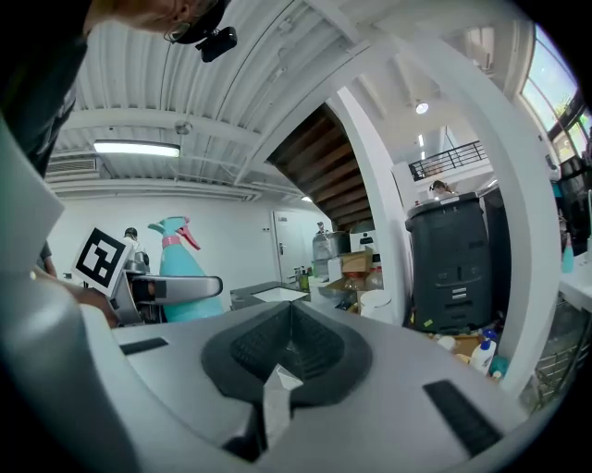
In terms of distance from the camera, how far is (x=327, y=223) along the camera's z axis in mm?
5167

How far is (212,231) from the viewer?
2.634m

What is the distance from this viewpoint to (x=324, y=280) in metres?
1.748

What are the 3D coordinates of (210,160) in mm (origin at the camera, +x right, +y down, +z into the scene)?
(-1292, -1114, 1786)

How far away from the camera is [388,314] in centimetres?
49.7

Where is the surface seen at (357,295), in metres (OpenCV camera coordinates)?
(0.408, 0.408, 0.836)

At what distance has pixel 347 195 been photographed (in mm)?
2484

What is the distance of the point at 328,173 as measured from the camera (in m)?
2.223

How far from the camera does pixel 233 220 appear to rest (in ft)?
9.755

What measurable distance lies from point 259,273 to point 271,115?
3022 mm

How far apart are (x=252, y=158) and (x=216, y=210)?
4.819 ft

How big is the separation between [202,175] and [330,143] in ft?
8.108

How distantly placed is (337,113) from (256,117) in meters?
1.038

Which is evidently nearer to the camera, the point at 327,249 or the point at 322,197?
the point at 327,249

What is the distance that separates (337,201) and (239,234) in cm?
220.8

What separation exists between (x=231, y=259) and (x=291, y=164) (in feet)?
7.281

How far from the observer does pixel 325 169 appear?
2.129 meters

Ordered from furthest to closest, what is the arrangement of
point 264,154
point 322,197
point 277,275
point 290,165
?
1. point 277,275
2. point 322,197
3. point 290,165
4. point 264,154

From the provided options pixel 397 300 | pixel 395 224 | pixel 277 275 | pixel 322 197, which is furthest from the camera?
pixel 277 275

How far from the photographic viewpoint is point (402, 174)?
1.754 metres

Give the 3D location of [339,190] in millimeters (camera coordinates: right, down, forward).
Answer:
(769, -763, 2368)

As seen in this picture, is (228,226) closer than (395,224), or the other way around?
(395,224)

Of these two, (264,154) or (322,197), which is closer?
(264,154)
